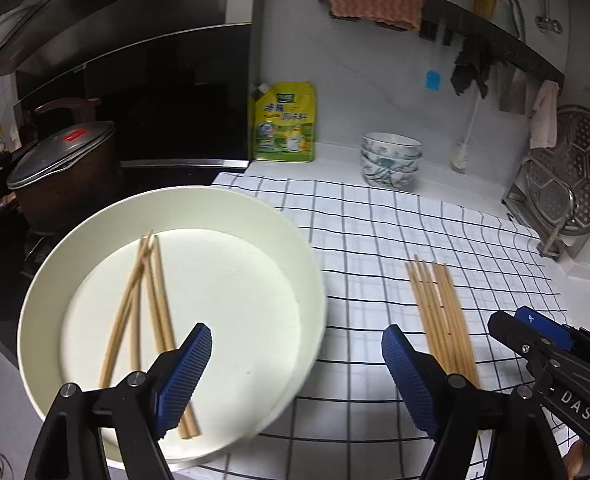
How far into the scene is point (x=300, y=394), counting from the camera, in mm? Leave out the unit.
198
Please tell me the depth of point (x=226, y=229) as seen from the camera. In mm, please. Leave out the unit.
309
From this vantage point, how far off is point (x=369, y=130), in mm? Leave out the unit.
526
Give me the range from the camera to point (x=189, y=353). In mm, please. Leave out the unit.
86
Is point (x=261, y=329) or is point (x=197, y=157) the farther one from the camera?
point (x=197, y=157)
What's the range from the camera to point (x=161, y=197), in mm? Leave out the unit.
286
